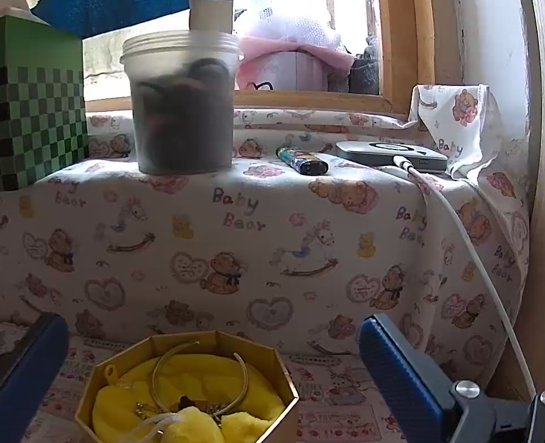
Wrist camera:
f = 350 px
Input: Distance of point x=227, y=298 relative to point x=322, y=206?
1: 9.9 centimeters 2: 5.9 centimeters
Output: 1
Input: For this image, is point x=227, y=298 less than 10 centimeters away from the camera?
1: No 2: Yes
Output: 1
Input: I'm trying to figure out if point x=322, y=206 or point x=410, y=73 is closer to the camera. Which?
1: point x=322, y=206 2: point x=410, y=73
Output: 1
Input: What's the z-distance of point x=4, y=401 from the camera?
1: 5.3 centimeters 2: 2.7 centimeters 3: 10.4 centimeters 4: 20.5 centimeters
Output: 1
